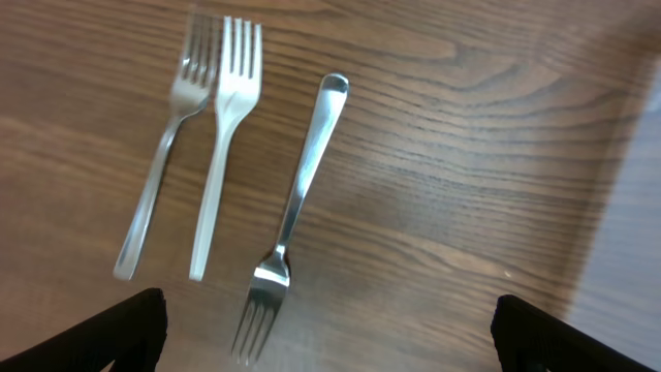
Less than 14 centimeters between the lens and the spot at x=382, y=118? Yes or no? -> No.
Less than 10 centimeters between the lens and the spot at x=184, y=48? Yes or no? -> No.
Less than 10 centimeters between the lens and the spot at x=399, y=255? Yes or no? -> No.
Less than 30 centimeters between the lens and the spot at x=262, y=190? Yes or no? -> Yes.
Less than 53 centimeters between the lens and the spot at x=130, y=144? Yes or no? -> Yes.
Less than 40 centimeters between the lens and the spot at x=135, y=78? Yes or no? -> Yes.
